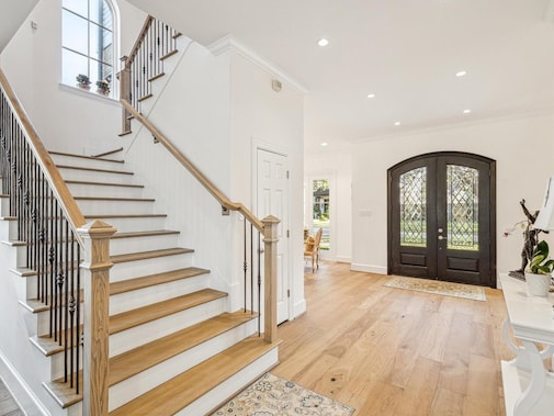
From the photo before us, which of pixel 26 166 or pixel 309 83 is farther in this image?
pixel 309 83

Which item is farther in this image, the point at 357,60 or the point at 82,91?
the point at 82,91

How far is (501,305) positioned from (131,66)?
6.41 meters

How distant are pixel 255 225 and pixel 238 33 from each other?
1.81 meters

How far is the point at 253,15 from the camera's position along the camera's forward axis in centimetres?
250

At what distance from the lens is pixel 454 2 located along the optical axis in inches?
94.6

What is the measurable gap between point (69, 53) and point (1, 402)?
16.3ft

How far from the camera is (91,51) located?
502 centimetres

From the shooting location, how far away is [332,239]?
7.97 metres

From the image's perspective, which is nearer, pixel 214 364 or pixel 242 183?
pixel 214 364

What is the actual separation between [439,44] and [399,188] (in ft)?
11.8

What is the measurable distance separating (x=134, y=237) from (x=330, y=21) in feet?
8.92

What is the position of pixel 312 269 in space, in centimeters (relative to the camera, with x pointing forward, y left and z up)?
(673, -76, -137)

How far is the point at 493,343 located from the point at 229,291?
2.78 meters

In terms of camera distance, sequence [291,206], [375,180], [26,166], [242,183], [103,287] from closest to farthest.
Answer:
[103,287]
[26,166]
[242,183]
[291,206]
[375,180]

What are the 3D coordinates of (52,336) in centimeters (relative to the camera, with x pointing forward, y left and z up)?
(183, 144, -82)

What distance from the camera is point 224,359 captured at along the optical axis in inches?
92.5

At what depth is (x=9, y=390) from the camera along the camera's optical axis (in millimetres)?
2163

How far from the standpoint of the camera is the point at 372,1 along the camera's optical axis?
2.36 meters

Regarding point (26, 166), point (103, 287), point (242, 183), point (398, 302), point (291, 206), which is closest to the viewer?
point (103, 287)

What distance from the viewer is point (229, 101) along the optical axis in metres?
2.83

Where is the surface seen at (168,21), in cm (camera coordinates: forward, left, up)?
(256, 97, 166)

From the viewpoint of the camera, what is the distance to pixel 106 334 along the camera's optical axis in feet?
4.89
